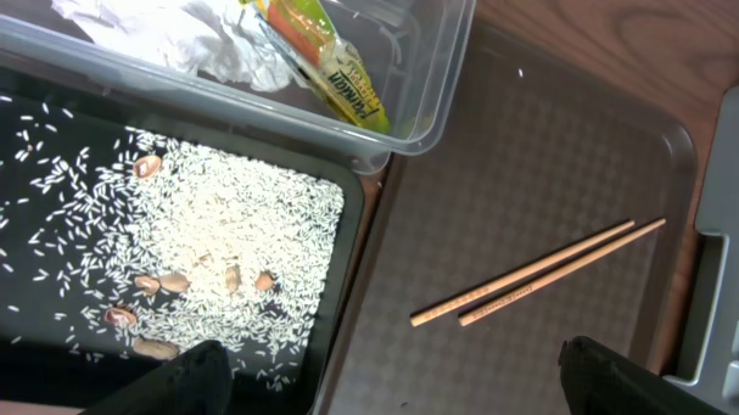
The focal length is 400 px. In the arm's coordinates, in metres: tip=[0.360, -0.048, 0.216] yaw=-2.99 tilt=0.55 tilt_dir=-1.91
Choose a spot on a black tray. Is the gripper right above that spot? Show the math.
Black tray: at (46, 376)
Where the gripper would land: (311, 269)
Error right in the picture ≈ -0.170 m
Error up in the picture ≈ -0.067 m
Picture right, in the arm's axes = (cos(yaw), sin(yaw)) = (cos(-2.99), sin(-2.99)) = (-0.989, -0.151)
Picture up, in the arm's axes = (-sin(yaw), cos(yaw)) = (0.151, -0.989)
Move = error right × picture right + error up × picture up = -0.170 × (-0.989, -0.151) + (-0.067) × (0.151, -0.989) = (0.158, 0.092) m
Goal = tip + move = (0.360, -0.048) + (0.158, 0.092) = (0.518, 0.044) m
Length of the move = √(0.158² + 0.092²) = 0.183 m
Lined up (within 0.02 m)? 0.183 ≥ 0.02, so no
